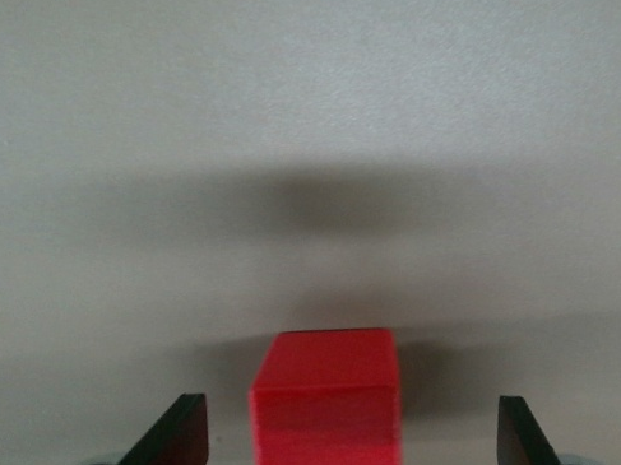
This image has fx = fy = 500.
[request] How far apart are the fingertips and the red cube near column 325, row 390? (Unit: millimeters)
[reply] 11
